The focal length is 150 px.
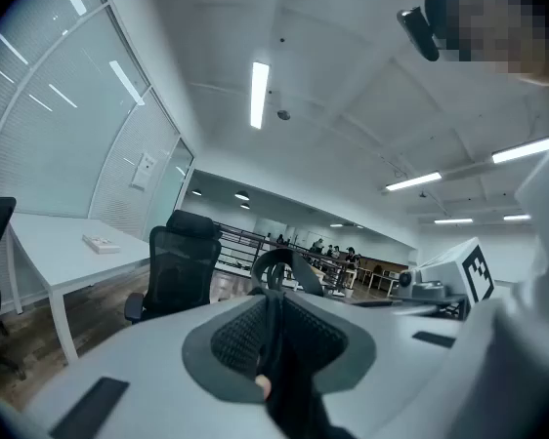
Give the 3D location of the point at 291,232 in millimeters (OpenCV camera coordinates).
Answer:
(558, 432, 4762)

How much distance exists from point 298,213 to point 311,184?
142.0cm

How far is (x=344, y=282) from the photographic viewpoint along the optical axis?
3935 millimetres

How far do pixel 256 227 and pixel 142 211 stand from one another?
320.5 cm

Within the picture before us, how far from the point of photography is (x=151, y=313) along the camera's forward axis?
2.213 ft

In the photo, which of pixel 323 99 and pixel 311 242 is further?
pixel 311 242

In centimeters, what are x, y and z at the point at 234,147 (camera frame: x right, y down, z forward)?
(-95.9, -175.8, 330.6)

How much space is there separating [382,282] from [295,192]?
4804mm

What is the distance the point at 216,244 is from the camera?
109.0 cm

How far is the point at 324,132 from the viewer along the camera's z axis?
2.99 m

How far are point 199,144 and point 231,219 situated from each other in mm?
2369

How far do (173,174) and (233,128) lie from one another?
1854 millimetres

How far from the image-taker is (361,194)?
3.73 meters

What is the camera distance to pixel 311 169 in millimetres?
3524

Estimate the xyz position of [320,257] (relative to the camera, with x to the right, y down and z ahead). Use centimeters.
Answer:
(138.0, 111.9, 420.0)

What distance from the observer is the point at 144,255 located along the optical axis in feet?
2.69

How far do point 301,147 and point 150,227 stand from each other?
146.98 inches

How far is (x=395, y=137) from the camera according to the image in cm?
232.1

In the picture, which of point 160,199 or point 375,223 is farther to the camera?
point 375,223

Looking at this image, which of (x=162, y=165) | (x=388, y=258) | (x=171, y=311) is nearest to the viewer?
(x=171, y=311)

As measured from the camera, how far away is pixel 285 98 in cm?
237.7

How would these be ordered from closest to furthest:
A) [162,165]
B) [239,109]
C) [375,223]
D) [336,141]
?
[162,165] → [239,109] → [336,141] → [375,223]

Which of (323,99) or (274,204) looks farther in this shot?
(274,204)
